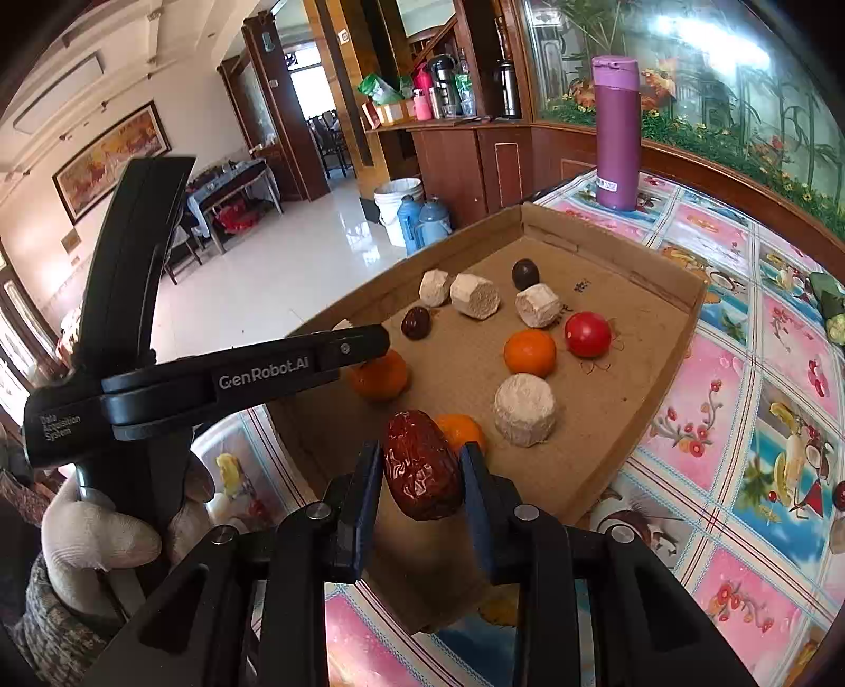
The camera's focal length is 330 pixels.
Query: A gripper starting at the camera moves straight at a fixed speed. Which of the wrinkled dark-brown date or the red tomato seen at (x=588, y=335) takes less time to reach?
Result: the wrinkled dark-brown date
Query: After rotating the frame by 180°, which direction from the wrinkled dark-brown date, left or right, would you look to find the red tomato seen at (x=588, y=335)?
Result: left
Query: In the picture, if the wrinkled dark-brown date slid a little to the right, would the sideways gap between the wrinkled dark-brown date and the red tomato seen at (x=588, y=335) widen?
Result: no
